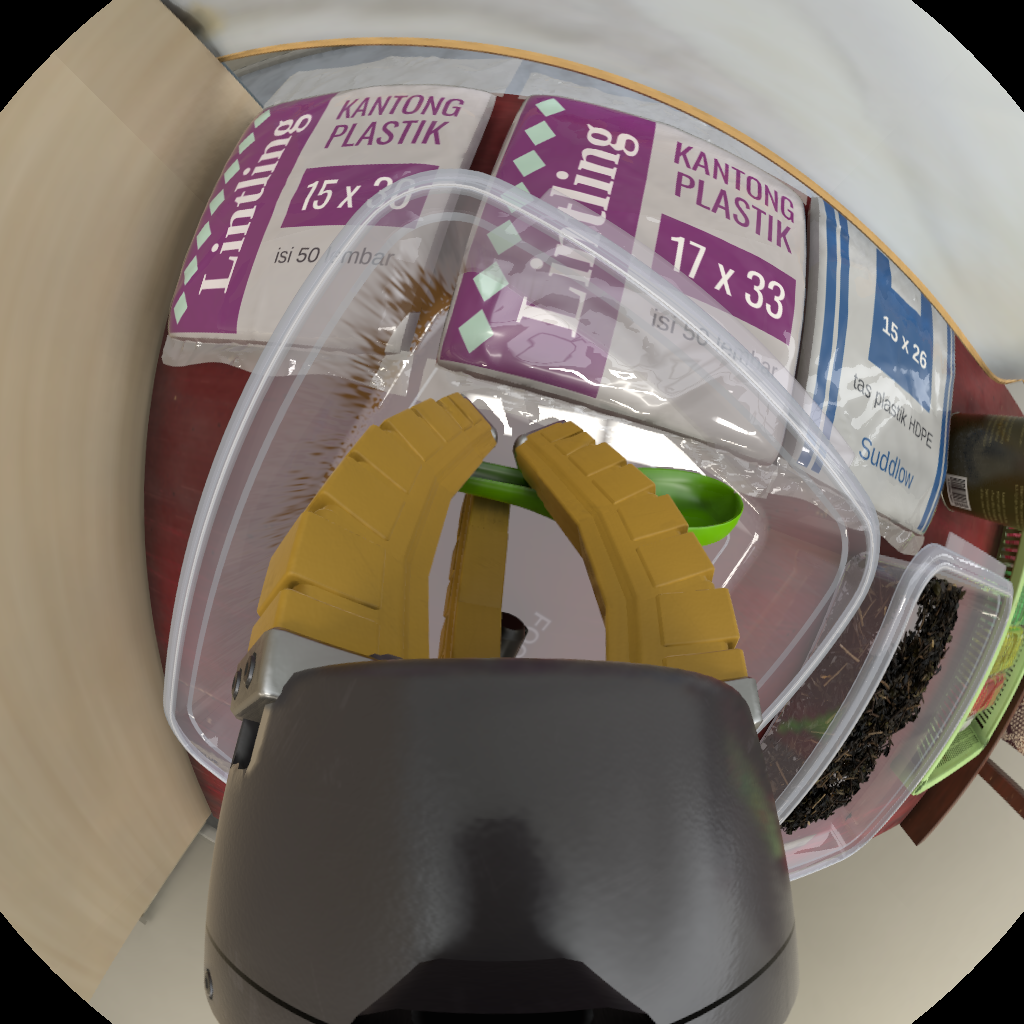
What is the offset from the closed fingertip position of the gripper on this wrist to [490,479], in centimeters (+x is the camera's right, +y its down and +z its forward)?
(-0.3, 0.8, -0.3)

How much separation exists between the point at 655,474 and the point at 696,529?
43 millimetres

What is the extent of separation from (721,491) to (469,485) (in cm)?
10.4

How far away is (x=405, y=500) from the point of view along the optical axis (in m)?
0.07

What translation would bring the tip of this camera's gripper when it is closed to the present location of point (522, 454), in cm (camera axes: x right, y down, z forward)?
(0.8, 0.1, -1.3)

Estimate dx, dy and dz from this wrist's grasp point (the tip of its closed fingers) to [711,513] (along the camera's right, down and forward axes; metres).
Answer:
(0.087, 0.019, 0.013)

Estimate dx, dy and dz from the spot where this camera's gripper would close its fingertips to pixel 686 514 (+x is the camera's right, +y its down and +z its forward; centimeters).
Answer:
(7.6, 2.0, 1.6)

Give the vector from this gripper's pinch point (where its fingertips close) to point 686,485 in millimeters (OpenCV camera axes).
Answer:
(79, 7, 22)

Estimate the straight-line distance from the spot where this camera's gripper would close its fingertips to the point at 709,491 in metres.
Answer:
0.09

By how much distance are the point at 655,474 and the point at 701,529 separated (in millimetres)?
43

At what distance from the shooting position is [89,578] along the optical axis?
12.8cm

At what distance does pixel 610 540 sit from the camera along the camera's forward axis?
8.5 cm

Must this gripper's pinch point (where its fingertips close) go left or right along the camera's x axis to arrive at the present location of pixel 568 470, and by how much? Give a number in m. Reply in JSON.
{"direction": "right", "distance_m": 0.020}

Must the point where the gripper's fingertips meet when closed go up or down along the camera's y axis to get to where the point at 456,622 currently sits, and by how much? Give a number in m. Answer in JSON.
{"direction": "down", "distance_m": 0.050}

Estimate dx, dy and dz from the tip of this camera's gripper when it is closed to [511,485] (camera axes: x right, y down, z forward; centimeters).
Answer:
(0.4, 1.0, -1.3)

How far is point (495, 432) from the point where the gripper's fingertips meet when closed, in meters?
0.01

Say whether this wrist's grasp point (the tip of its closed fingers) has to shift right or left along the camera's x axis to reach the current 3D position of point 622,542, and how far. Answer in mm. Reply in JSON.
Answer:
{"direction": "right", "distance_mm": 29}

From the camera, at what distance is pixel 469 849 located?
0.78 inches

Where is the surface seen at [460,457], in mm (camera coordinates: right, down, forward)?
(-13, -14, 98)

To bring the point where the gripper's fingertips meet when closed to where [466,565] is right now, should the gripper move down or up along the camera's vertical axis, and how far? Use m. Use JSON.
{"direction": "down", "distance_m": 0.035}
